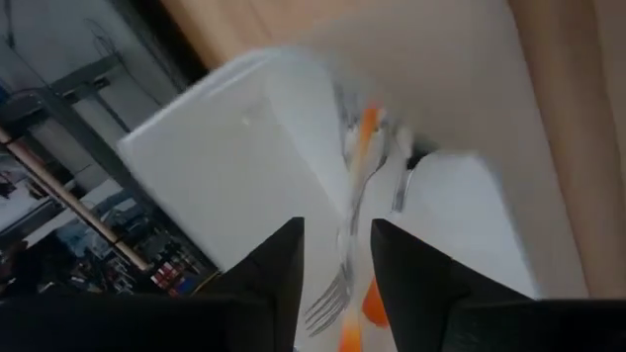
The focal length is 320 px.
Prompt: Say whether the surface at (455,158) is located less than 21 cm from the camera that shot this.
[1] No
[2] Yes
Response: 2

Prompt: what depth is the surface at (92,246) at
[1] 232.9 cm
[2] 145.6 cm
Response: 1

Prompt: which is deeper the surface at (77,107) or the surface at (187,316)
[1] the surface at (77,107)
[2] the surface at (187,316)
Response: 1

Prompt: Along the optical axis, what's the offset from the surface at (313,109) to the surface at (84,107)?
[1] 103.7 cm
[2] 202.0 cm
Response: 2

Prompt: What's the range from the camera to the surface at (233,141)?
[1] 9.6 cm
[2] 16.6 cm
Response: 2

